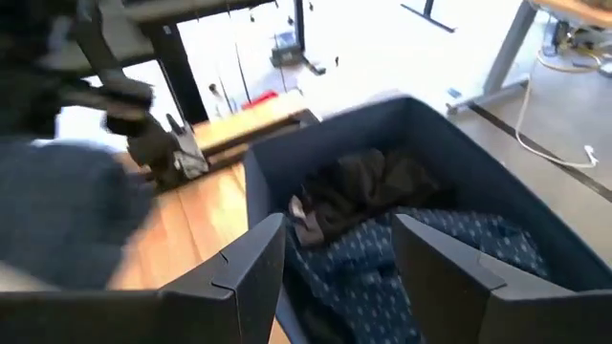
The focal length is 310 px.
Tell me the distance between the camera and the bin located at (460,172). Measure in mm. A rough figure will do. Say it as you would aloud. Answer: Four hundred sixteen millimetres.
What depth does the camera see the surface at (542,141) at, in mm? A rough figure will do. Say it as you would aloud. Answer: One thousand nine hundred thirty-two millimetres.
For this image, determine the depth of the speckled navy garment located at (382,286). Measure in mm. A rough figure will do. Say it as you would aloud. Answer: Two hundred ninety-eight millimetres.
